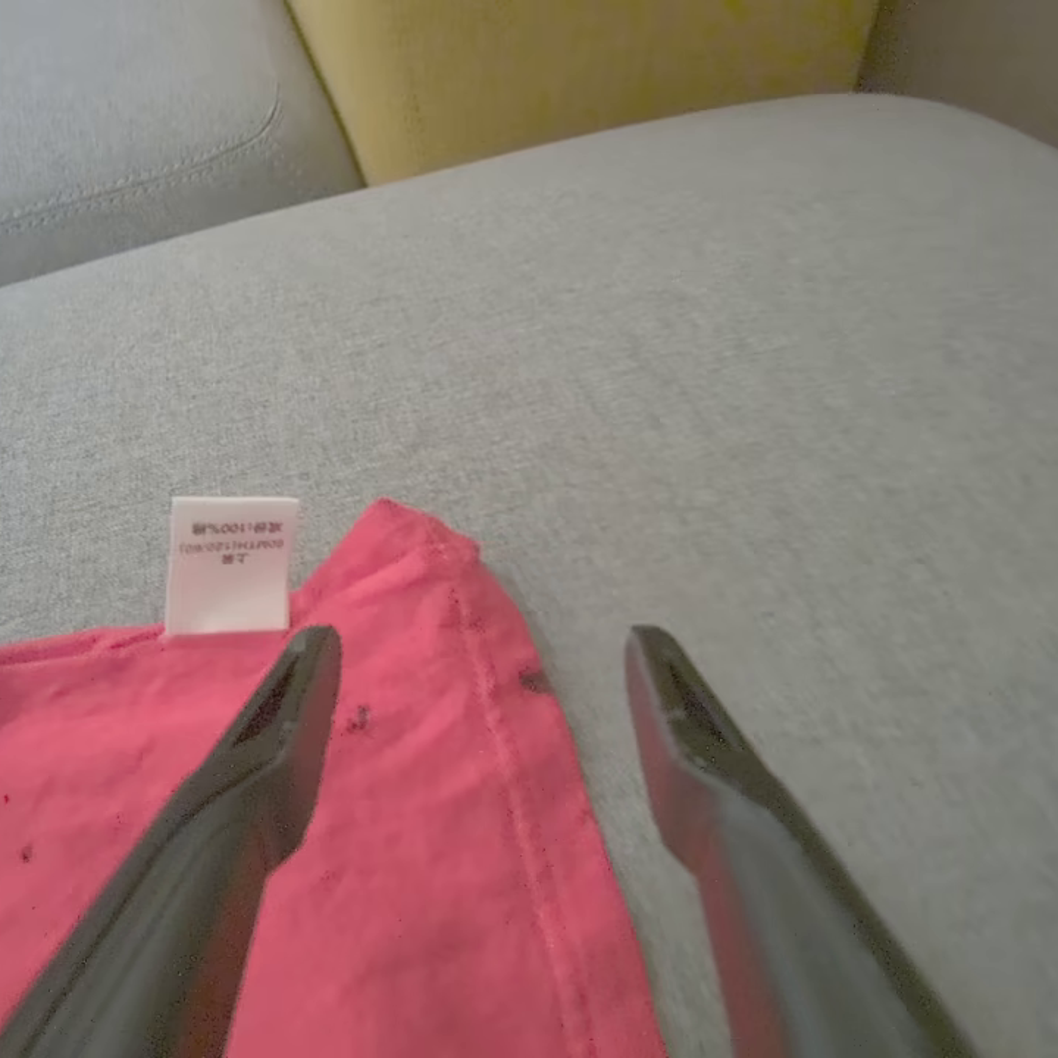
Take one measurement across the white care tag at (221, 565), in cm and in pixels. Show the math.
Real size ≈ 2.9 cm
Endpoints: (168, 565), (289, 567)
Apparent size = √((289 - 168)² + (567 - 565)²) = 121 px
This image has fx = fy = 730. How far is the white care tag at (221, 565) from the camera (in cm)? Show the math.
Depth = focal length × real size / apparent size = 730 × 2.9 / 121 = 17.5 cm
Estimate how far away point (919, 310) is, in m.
0.22
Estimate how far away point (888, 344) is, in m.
0.21
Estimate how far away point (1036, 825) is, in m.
0.14
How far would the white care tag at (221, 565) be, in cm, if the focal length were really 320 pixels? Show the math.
Depth = focal length × real size / apparent size = 320 × 2.9 / 121 = 7.7 cm
